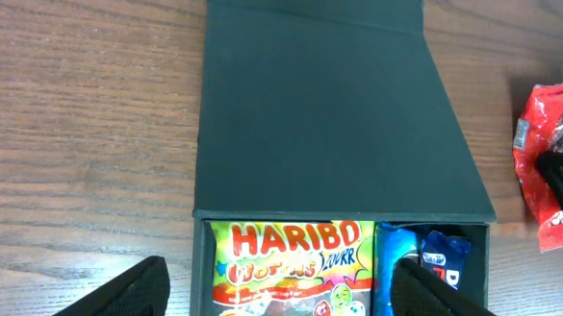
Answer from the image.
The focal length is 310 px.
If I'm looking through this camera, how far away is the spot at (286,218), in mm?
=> I'd estimate 178 mm.
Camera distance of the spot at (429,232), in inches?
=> Its depth is about 9 in.
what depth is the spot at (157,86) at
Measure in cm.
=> Estimated at 24 cm.
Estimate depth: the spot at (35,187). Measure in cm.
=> The depth is 22 cm.
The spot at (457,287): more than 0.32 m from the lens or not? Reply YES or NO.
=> NO
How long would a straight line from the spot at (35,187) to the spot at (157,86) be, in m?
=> About 0.11 m.
